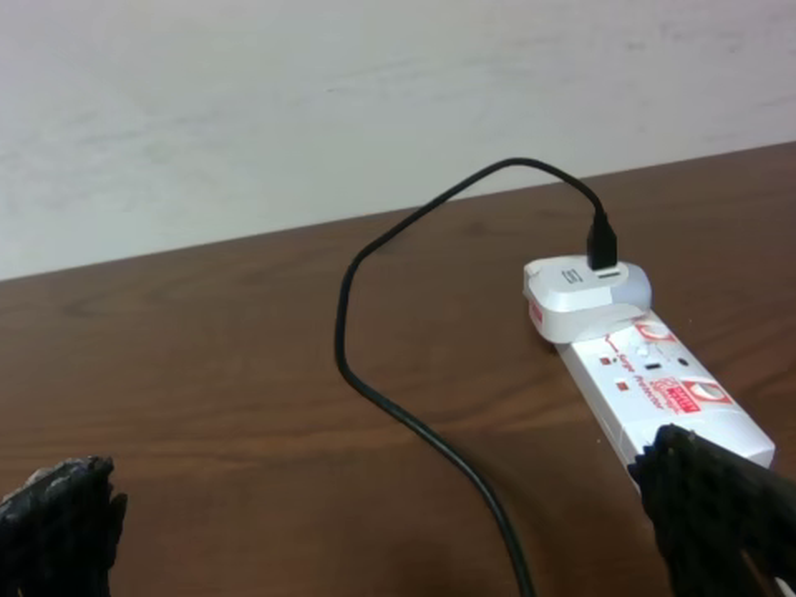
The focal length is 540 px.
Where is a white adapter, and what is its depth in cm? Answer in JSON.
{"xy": [586, 300], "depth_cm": 32.5}
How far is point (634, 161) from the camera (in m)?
0.589
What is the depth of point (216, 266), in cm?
57.8
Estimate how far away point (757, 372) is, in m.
0.317
